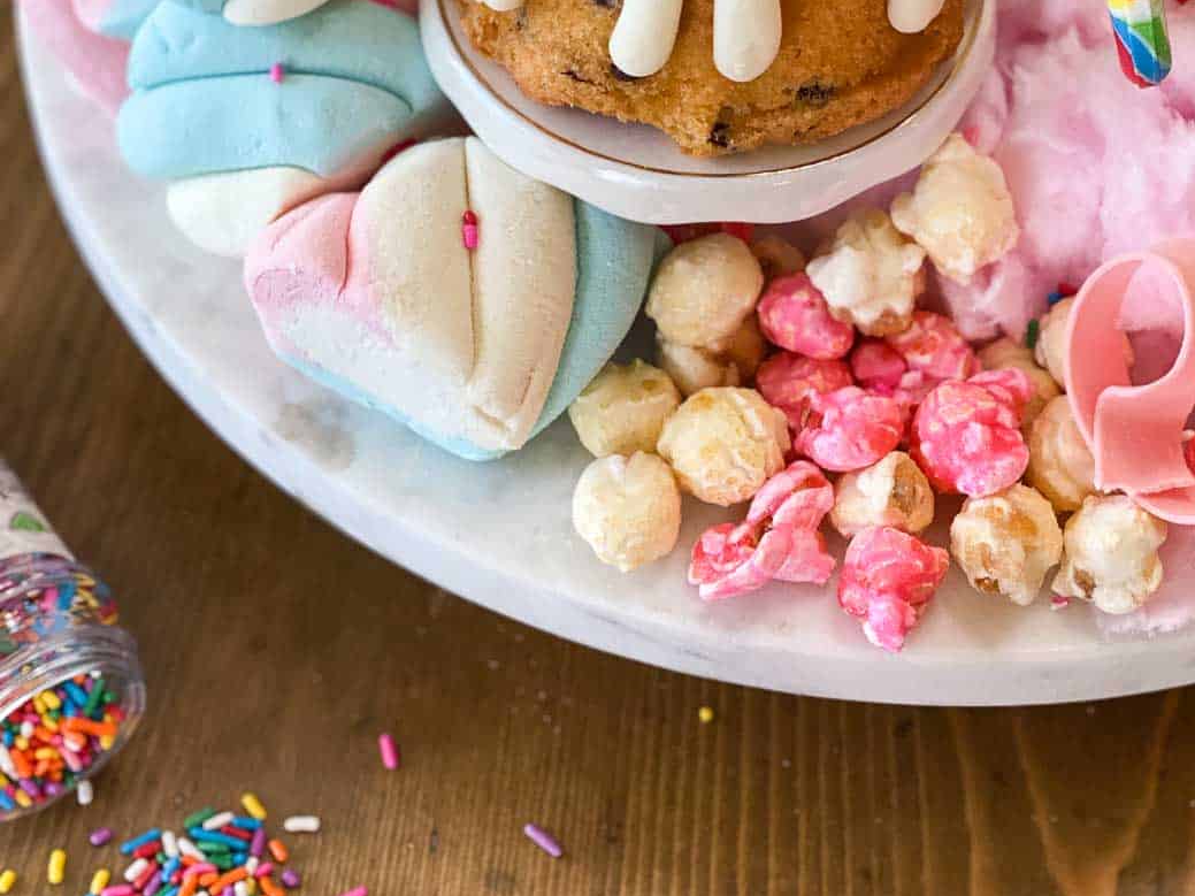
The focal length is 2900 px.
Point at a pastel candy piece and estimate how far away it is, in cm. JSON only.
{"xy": [451, 293], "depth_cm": 52.1}
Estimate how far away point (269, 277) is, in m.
0.523
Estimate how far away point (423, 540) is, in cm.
52.9
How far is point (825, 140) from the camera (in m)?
0.531
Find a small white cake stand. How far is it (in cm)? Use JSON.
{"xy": [676, 176], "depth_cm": 52.3}
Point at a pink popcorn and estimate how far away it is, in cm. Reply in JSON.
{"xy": [768, 538], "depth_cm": 51.0}
